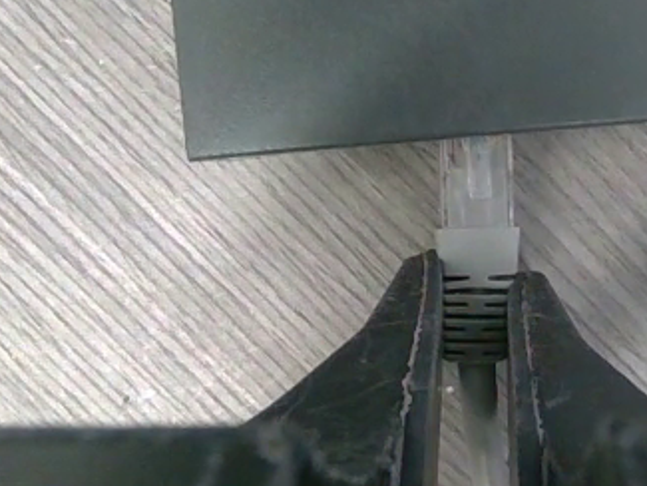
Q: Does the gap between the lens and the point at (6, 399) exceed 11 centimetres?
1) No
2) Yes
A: 2
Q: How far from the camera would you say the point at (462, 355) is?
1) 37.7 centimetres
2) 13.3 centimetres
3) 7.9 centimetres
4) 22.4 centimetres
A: 2
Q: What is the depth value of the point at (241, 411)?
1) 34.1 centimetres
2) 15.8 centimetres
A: 2
